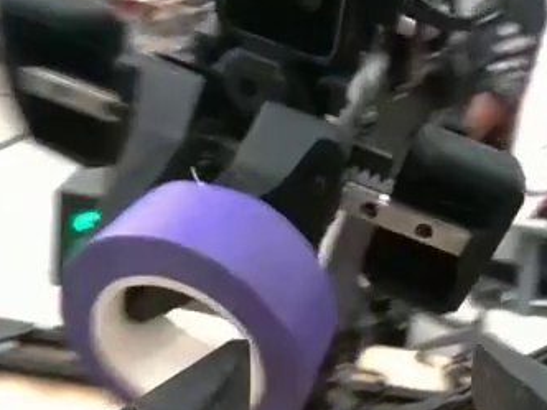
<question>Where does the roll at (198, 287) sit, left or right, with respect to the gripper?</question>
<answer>left</answer>
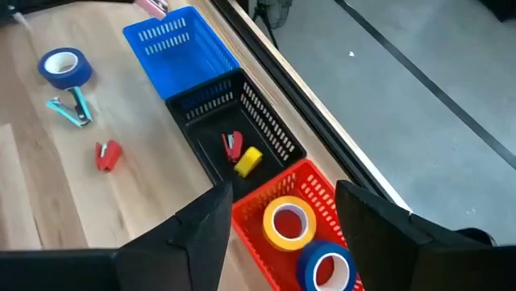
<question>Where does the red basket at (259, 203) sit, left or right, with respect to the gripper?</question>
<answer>left</answer>
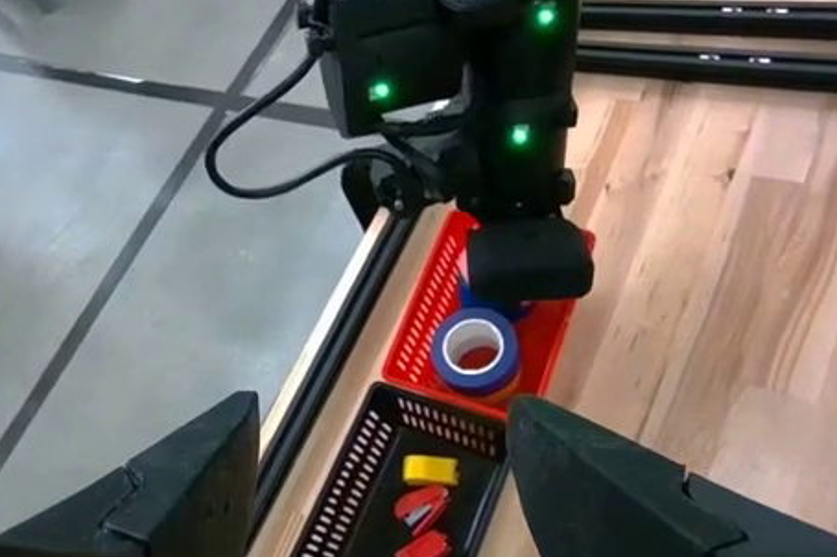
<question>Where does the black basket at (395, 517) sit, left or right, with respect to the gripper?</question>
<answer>right</answer>
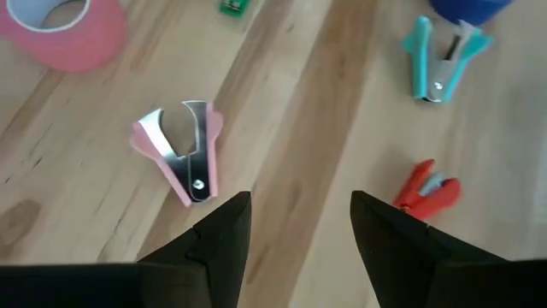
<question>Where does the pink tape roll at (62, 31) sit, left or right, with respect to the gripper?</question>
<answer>left</answer>
